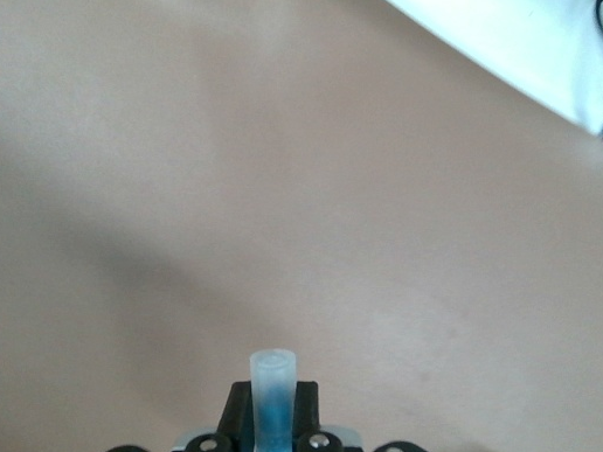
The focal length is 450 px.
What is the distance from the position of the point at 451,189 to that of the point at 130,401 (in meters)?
0.34

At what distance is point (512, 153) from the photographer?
42.4 centimetres

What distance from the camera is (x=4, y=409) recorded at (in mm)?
379

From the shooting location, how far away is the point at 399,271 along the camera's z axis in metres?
0.41

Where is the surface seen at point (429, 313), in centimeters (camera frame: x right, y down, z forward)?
(11.5, 7.9, 40.2)

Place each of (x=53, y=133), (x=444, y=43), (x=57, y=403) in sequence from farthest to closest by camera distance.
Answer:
(x=444, y=43)
(x=53, y=133)
(x=57, y=403)

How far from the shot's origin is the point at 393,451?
10.8 centimetres

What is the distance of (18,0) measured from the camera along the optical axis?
426 mm

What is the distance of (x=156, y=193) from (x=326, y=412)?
246mm

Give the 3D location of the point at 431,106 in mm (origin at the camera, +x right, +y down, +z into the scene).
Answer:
(123, -112, 428)

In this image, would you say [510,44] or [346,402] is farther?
[510,44]

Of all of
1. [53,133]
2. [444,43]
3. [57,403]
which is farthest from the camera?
[444,43]

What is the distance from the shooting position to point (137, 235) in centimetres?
40.2

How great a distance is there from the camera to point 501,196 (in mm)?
418

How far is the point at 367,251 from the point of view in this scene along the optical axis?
40.8 centimetres

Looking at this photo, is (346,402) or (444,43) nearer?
(346,402)

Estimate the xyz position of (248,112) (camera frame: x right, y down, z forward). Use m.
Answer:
(-0.049, -0.104, 0.420)

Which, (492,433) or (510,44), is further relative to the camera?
(510,44)

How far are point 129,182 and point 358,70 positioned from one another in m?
0.23

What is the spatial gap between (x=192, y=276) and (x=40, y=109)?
0.21m

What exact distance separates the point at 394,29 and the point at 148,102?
0.791 ft

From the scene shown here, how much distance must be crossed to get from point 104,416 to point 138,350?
0.06m

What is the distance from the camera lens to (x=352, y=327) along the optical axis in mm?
398
